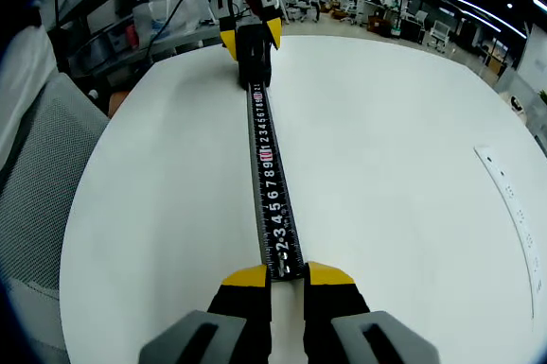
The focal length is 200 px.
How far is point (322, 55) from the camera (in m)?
0.351
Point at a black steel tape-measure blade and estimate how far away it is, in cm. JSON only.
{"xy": [280, 247], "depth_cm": 12.4}
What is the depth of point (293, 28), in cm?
308.1
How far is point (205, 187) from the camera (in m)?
0.164
